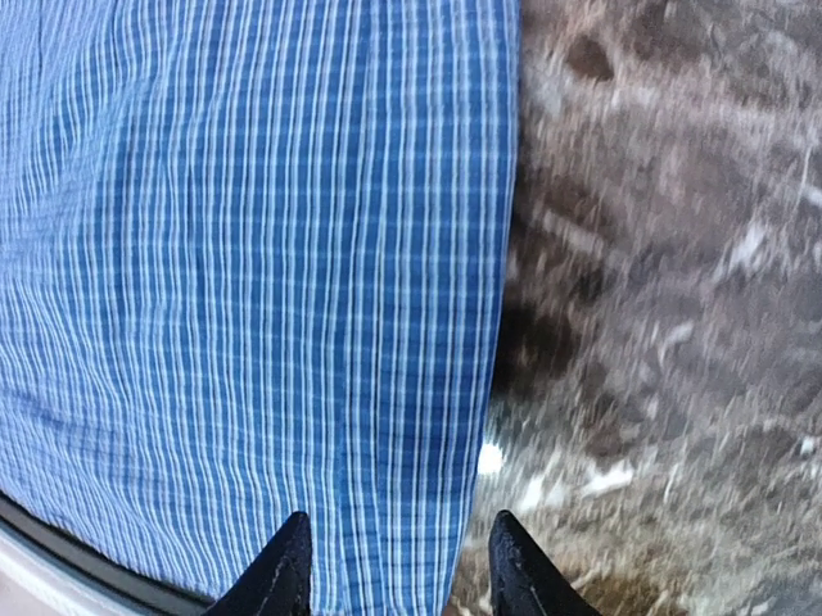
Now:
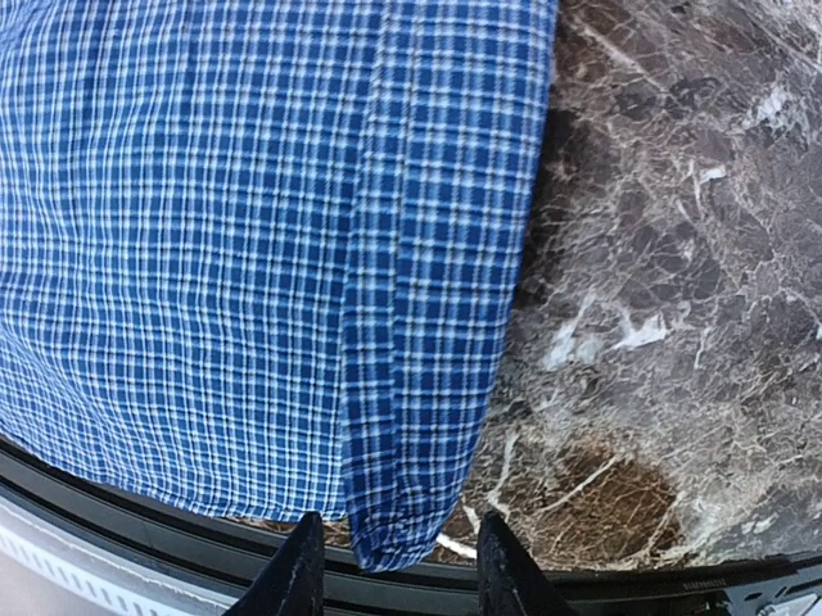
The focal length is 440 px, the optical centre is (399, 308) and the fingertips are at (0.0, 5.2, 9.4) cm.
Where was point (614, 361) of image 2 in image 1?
[583, 498]
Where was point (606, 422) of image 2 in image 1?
[581, 545]
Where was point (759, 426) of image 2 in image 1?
[742, 532]
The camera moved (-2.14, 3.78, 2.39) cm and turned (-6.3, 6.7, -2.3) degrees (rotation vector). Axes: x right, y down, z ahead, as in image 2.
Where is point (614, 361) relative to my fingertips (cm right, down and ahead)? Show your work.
Match in image 1: (583, 498)
Lens distortion: noticeable, but triangulation still works here
With the camera's turn undone = (583, 498) rotated by (6.3, -6.7, 2.3) degrees = (513, 443)
Disparity in x = 513 - 614 = -101 px
Pixels from centre = 513 - 399 = 114 px
Depth = (focal length × move right - pixels from centre × move ahead) / disparity = (440 × (-2.14) - 114 × 2.39) / (-101) = (-941.6 - 272.46) / (-101) = -1214.06 / (-101) = 12.0 cm
Right of the camera ≈ 6.4 cm
Down from the camera ≈ 1.6 cm
From the fingertips = (right, down, depth) - fingertips = (6.4, 1.6, 12.0) - (0.0, 5.2, 9.4) = (6.4, -3.6, 2.6) cm
If I closed now, would that point be between the fingertips? no
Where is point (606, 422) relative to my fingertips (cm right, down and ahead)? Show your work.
Match in image 1: (581, 545)
Lens distortion: too large to triangulate
Depth by eye ≈ 13.4 cm
Right of the camera ≈ 7.0 cm
Down from the camera ≈ 3.9 cm
From the fingertips = (right, down, depth) - fingertips = (7.0, 3.9, 13.4) - (0.0, 5.2, 9.4) = (7.0, -1.3, 4.0) cm
If I closed now, would that point be between the fingertips? no
